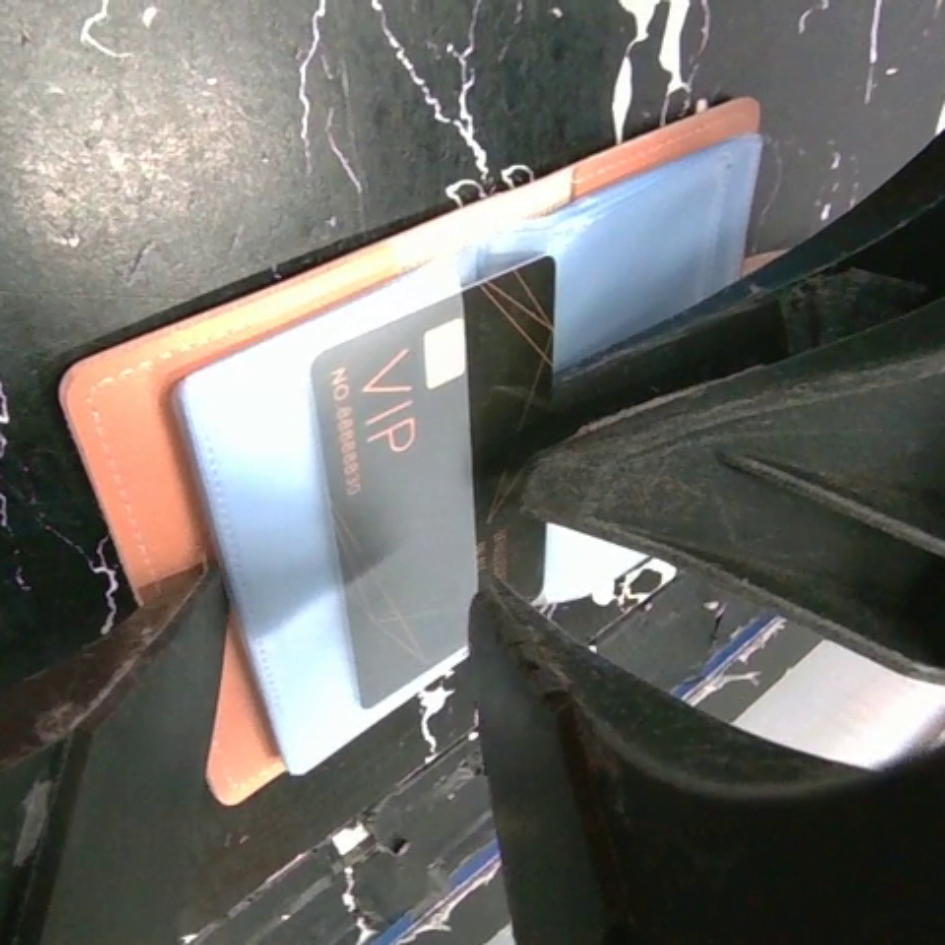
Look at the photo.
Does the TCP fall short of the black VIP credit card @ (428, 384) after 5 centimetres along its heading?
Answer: no
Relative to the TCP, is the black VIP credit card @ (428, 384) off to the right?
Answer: yes
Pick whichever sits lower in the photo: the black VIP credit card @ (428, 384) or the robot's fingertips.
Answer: the robot's fingertips
